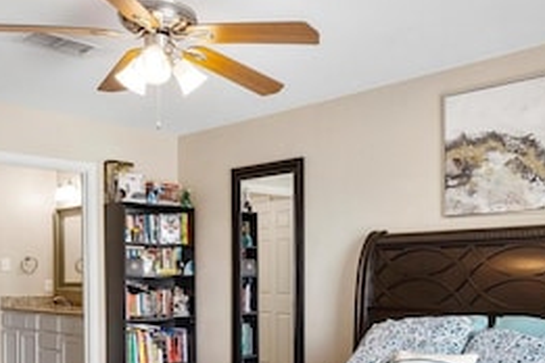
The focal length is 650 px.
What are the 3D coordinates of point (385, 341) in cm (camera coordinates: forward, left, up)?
(311, -56, -80)

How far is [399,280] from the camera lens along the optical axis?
11.8 ft

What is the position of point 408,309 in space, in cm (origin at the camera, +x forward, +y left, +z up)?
(352, -77, -73)

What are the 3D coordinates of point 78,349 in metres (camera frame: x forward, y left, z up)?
(5.72, 1.64, -1.47)

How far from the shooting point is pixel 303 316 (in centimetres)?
437

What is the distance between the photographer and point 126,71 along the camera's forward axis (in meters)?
2.70

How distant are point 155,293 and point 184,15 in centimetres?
309

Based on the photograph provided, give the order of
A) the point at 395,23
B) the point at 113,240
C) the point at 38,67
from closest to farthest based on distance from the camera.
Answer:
the point at 395,23 < the point at 38,67 < the point at 113,240

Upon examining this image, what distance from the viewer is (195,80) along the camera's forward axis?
8.99 ft

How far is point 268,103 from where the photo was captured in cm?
461

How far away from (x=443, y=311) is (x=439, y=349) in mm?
507

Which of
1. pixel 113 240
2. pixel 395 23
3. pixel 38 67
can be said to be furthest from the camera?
pixel 113 240

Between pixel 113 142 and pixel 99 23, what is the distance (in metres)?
2.05

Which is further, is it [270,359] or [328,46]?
[270,359]

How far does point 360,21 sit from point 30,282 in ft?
17.2

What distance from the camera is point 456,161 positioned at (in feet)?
11.6

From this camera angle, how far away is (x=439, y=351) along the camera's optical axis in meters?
2.85

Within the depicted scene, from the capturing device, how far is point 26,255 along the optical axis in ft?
23.2

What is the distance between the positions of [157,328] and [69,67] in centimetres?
215

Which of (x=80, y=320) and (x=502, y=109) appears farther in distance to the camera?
(x=80, y=320)

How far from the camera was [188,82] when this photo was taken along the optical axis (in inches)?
108

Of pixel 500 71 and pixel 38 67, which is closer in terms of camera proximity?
pixel 500 71

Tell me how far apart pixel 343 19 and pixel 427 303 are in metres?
1.53
